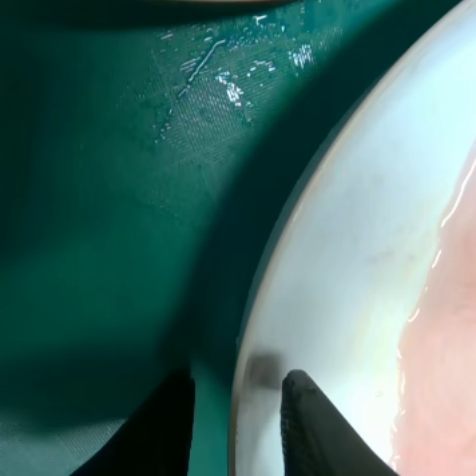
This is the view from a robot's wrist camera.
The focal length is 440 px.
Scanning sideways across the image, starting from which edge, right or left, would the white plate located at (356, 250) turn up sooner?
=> right
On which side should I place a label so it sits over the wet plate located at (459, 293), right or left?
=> right
